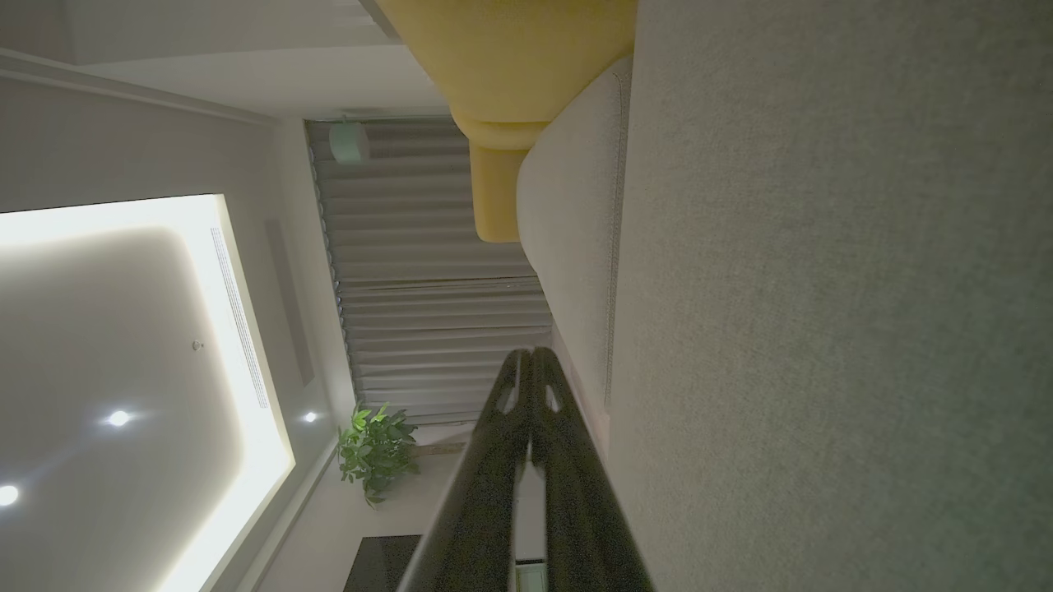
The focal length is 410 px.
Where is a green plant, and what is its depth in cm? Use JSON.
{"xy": [374, 447], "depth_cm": 333.5}
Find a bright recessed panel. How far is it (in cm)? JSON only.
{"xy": [124, 329], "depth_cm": 193.3}
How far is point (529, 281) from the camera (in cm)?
386.3
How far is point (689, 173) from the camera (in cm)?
23.0
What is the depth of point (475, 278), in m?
3.85
